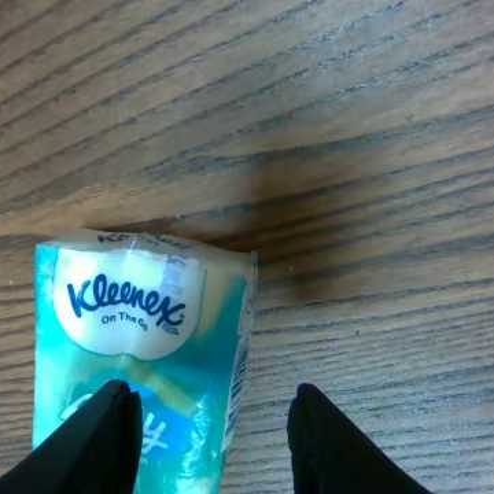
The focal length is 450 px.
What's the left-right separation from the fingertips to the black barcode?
right 0.4 inches
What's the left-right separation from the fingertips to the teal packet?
left 0.5 inches
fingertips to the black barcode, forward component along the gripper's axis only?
0.7 inches
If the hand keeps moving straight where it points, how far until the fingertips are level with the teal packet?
0.5 inches
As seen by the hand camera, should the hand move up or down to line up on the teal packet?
up
